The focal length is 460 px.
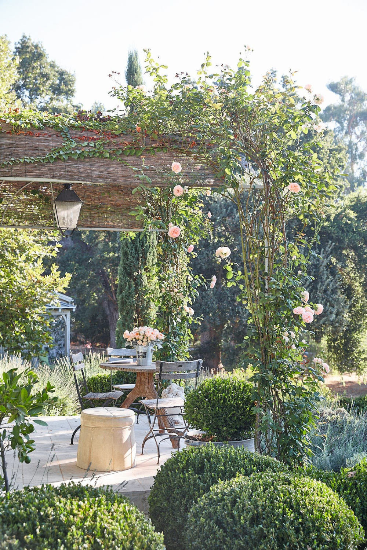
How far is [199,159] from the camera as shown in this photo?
3.92m

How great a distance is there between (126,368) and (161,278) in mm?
1156

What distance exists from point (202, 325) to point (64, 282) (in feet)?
23.2

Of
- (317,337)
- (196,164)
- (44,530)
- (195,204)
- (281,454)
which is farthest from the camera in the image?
(317,337)

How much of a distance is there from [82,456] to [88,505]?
6.92ft

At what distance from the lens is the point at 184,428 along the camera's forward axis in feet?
15.4

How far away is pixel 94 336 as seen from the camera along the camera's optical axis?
18.7 meters

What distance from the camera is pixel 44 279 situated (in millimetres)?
6715

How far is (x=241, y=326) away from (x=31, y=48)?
14353mm

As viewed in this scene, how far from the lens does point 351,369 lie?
1302 centimetres

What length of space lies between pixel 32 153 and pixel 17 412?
240cm

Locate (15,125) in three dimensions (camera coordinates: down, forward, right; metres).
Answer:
(-1.20, 3.70, -1.35)

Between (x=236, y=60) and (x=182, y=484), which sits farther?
(x=236, y=60)

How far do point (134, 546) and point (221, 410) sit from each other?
2265 millimetres

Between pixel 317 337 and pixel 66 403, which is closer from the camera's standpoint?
pixel 66 403

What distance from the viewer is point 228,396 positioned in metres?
3.93

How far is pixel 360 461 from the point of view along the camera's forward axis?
11.2ft

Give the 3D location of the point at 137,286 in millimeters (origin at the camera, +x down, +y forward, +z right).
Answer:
(209, 8625, -861)

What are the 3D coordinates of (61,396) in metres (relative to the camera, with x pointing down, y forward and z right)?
(1.82, 6.92, -1.83)

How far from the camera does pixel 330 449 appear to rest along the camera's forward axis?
14.8 ft

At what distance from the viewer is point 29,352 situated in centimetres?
667

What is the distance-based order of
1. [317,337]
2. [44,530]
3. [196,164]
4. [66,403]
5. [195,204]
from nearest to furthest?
1. [44,530]
2. [196,164]
3. [195,204]
4. [66,403]
5. [317,337]

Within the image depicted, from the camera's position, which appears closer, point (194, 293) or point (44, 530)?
point (44, 530)
